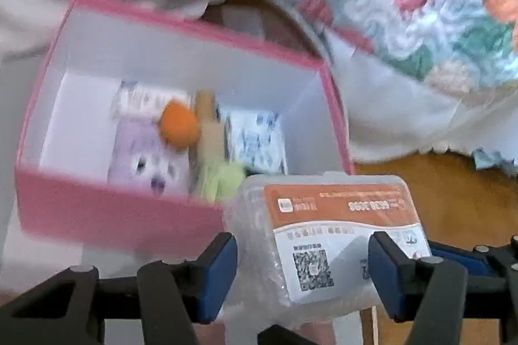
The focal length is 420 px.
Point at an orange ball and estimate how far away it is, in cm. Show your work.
Pixel: (178, 124)
Endpoints: (172, 147), (188, 105)
Span in pixels = √((188 − 172)² + (147 − 105)²) = 45 px
Actual span ≈ 4.5 cm
Distance from the camera = focal length × actual span ÷ span in pixels = 420 × 4.5 ÷ 45 = 42.0 cm
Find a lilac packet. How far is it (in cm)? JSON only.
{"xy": [152, 164], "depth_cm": 36.8}
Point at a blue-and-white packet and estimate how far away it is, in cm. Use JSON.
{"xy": [254, 147], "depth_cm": 46.6}
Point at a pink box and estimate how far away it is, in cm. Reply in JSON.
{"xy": [99, 203], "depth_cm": 27.1}
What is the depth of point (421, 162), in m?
0.67
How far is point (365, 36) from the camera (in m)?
0.45
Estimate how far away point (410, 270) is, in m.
0.10
